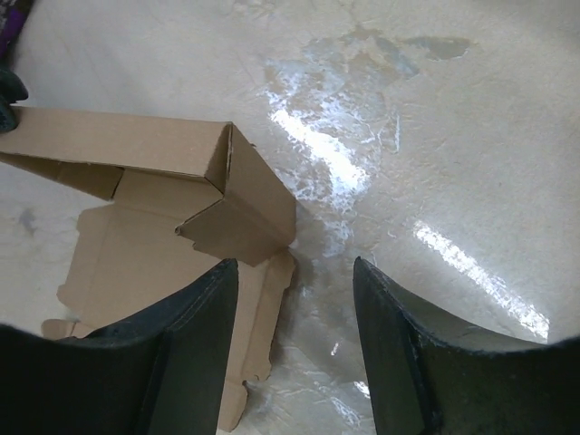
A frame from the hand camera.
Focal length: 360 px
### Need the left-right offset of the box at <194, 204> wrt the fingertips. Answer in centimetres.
The side offset from the fingertips to the box at <194, 204> works out to 6.2 centimetres left.

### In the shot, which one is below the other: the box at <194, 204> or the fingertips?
In the shot, the fingertips are below the box at <194, 204>.

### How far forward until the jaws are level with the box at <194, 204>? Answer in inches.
Projected onto the approach axis, the distance from the fingertips to the box at <194, 204> comes to 2.7 inches.

